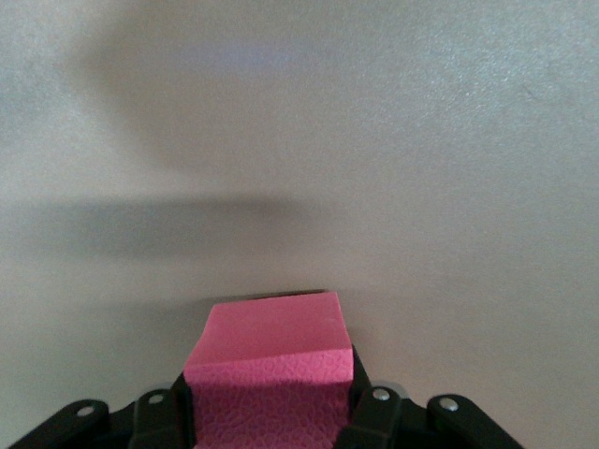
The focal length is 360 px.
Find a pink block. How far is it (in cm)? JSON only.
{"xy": [269, 369], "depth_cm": 12.1}
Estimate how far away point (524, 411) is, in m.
0.192
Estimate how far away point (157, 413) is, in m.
0.104
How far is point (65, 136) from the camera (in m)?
0.180
